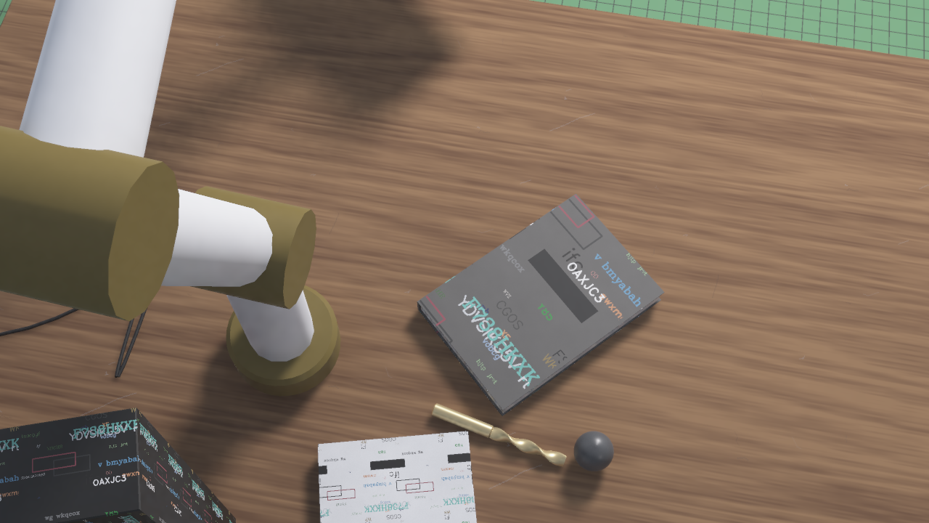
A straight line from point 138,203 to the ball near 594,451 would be 50.6 cm long.
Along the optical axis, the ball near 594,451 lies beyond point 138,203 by 40.9 cm.
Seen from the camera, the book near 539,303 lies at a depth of 93.1 cm.
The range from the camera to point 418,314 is 94.5 cm.
